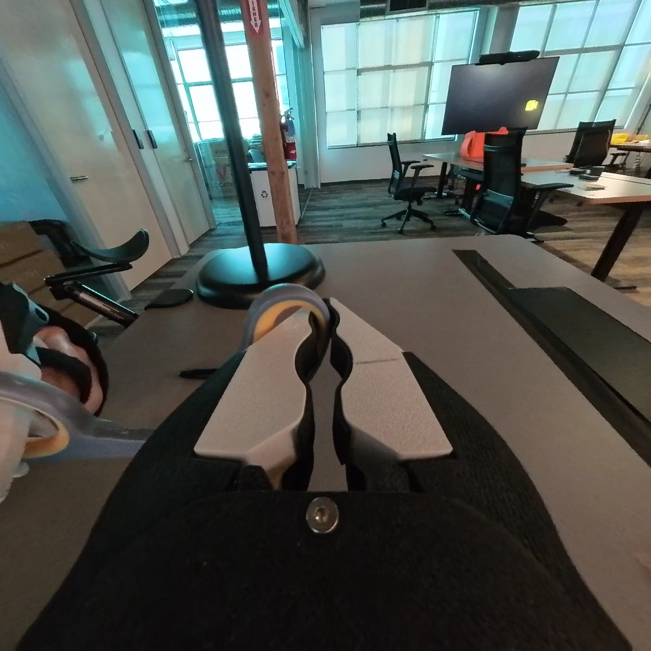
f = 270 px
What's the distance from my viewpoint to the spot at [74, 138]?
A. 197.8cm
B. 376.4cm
A
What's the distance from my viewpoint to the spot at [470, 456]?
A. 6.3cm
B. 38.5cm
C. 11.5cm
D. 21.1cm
A
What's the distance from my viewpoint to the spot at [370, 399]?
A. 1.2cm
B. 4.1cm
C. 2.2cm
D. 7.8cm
D
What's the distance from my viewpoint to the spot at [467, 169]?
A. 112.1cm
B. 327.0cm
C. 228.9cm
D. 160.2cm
B
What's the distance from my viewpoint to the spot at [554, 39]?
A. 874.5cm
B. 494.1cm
B
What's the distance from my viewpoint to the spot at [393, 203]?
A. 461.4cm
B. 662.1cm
A
